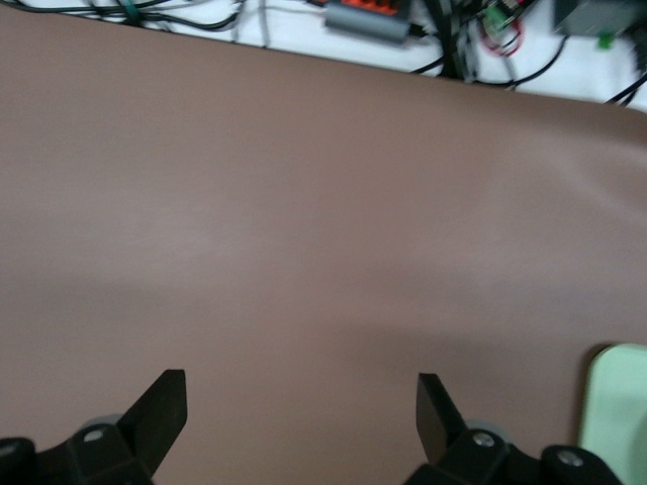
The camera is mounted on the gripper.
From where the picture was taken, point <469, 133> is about 43.8 cm away.
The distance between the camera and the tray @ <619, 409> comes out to 42.6 cm.
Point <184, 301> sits 42.7 cm from the camera.
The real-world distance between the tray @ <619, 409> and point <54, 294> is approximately 63.2 cm.
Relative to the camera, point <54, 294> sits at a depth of 42.5 cm.
